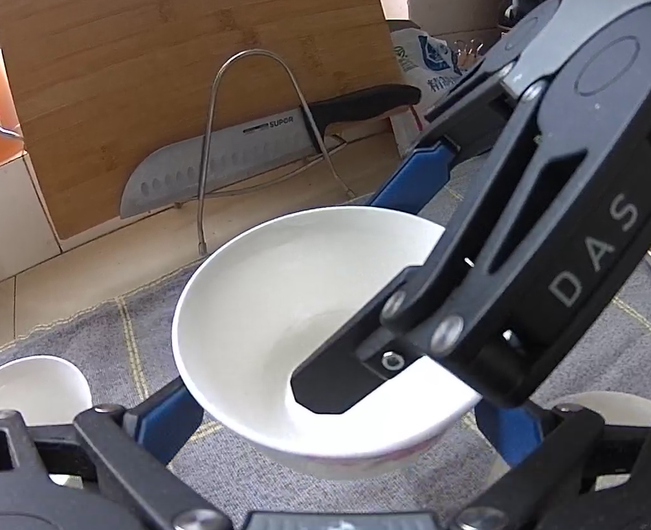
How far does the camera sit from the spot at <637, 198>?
Around 0.060 meters
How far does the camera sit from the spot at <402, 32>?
Around 0.461 meters
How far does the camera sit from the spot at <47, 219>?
Around 0.411 meters
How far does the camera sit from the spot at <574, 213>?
Around 0.061 meters
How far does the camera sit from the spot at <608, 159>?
Around 0.059 meters
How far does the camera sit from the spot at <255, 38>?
Around 0.384 meters
